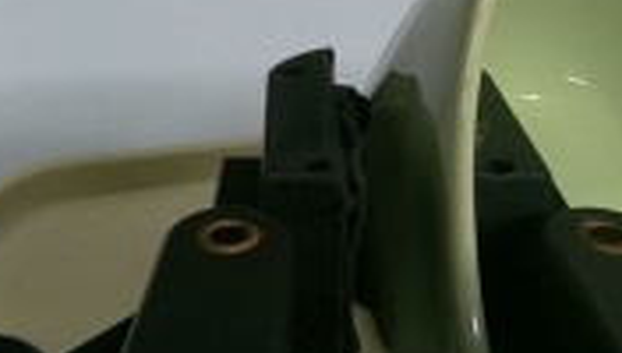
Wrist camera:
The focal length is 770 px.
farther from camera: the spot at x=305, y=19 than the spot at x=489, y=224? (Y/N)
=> Y
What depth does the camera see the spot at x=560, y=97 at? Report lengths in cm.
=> 17.6 centimetres
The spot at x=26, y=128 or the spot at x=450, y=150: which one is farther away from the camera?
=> the spot at x=26, y=128
